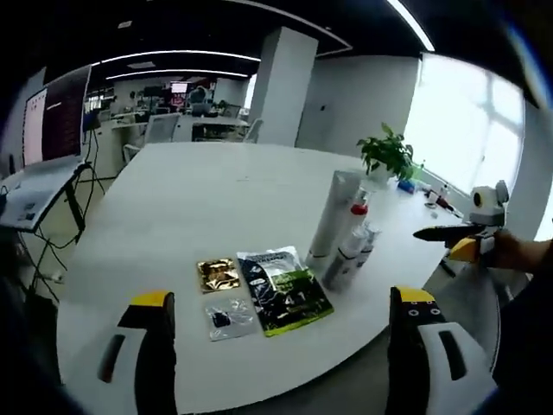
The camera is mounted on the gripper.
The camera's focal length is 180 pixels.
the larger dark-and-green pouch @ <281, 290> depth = 264 mm.
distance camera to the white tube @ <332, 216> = 266 mm.
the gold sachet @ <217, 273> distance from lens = 270 mm.
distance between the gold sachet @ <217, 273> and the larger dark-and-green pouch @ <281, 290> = 106 mm.
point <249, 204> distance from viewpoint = 478 mm.
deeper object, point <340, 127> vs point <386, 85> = Point <340, 127>.
